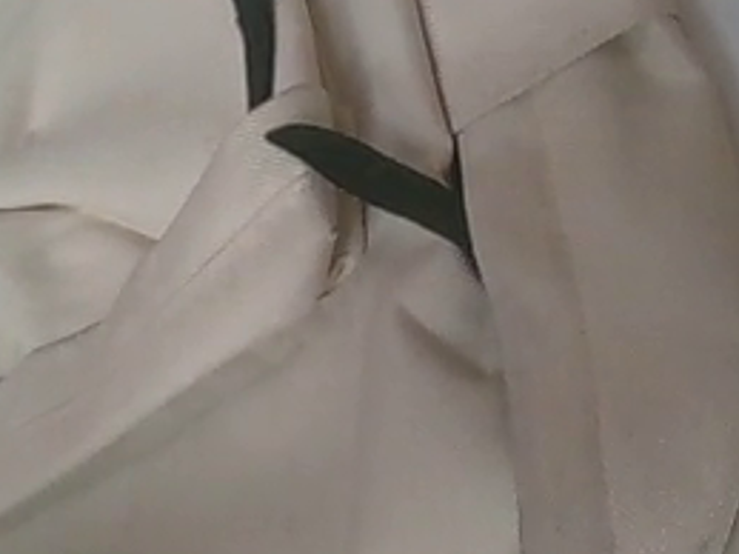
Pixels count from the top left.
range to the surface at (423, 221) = 211mm.
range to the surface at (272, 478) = 225mm.
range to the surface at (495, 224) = 198mm.
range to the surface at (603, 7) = 200mm.
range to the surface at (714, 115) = 191mm.
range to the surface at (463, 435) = 195mm.
